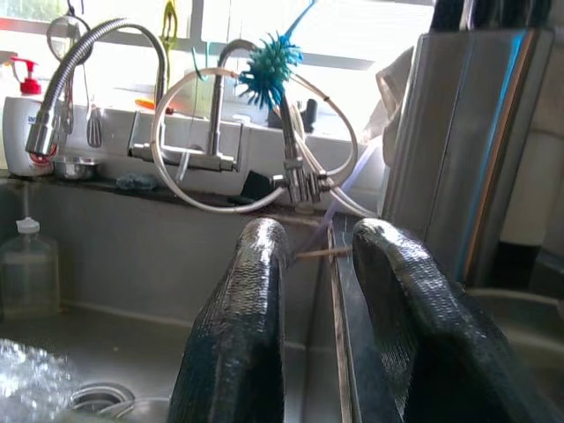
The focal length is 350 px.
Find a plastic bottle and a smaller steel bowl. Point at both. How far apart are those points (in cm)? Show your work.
Plastic bottle: at (28, 256), depth ≈ 56.7 cm
Smaller steel bowl: at (71, 167), depth ≈ 60.3 cm
Offset in the image plane ≈ 15.5 cm
Depth offset = 60.3 - 56.7 = 3.6 cm
Total distance = sqrt(offset in the image plane^2 + depth offset^2) = sqrt(15.5^2 + 3.6^2) = 15.9 cm
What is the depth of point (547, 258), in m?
0.487
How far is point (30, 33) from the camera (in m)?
0.652
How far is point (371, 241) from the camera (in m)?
0.086
